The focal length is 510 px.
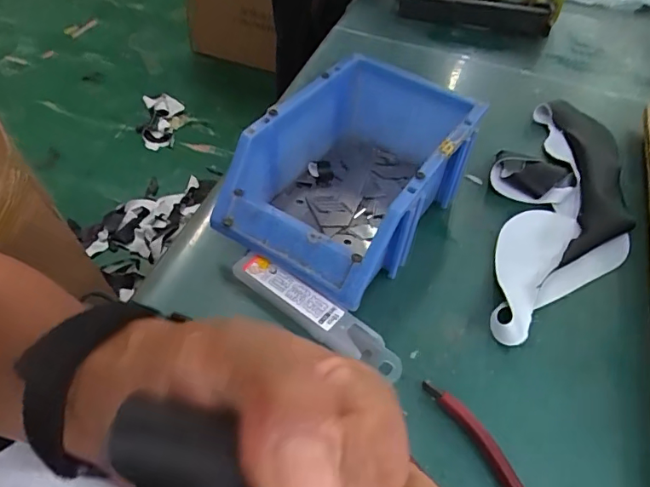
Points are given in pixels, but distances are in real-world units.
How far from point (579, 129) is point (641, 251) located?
0.146 metres

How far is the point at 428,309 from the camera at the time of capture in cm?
34.3

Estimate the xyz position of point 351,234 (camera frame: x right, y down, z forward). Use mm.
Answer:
(19, -7, 374)

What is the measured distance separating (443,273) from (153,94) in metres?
1.550

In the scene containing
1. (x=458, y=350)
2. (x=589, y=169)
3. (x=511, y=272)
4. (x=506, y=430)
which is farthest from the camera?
(x=589, y=169)

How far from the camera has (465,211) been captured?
16.34 inches

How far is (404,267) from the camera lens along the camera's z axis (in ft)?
1.208

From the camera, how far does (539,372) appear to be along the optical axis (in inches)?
12.65

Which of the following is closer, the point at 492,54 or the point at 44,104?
the point at 492,54

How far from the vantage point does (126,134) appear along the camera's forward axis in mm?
1561

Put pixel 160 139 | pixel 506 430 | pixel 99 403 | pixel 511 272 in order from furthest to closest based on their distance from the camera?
pixel 160 139 > pixel 511 272 > pixel 506 430 > pixel 99 403

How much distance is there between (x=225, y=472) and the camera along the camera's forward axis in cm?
12.0

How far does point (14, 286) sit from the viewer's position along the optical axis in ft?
0.832

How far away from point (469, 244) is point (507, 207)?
57 mm

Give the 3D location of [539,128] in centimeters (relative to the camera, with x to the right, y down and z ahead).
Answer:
(21.1, -11.2, 50.1)

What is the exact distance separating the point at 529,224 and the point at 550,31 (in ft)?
1.004

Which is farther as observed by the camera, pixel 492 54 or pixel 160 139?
pixel 160 139

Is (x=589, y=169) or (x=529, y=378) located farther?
(x=589, y=169)

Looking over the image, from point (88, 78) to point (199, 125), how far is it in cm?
49.4

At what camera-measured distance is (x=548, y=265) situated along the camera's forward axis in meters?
0.374

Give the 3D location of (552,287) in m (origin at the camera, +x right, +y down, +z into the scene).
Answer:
(0.160, 0.031, 0.360)

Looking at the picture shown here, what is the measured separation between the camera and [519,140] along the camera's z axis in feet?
1.644

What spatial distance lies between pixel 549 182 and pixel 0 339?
0.393 m
